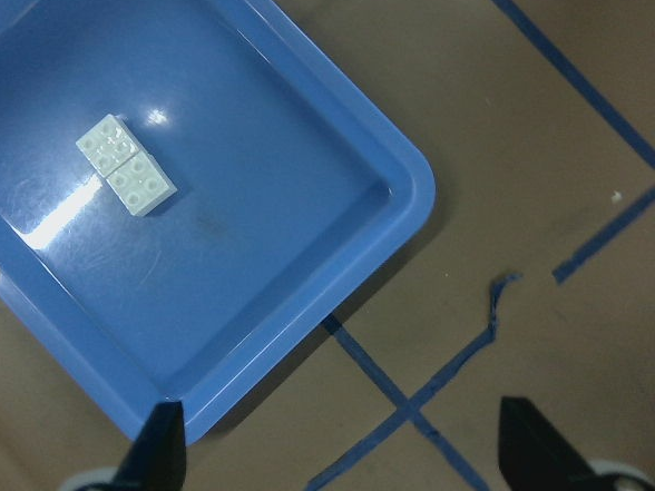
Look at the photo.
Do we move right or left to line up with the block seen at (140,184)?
Relative to the gripper, the block seen at (140,184) is on the left.
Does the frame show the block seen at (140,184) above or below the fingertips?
In the frame, the block seen at (140,184) is above the fingertips.
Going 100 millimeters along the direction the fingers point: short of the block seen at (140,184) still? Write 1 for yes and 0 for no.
1
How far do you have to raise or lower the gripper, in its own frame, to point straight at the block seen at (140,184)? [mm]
Seen from the wrist camera, the block seen at (140,184) sits off the gripper axis vertically, at 63 millimeters up.
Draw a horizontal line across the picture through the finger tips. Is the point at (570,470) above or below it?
In the picture, the point at (570,470) is below the finger tips.
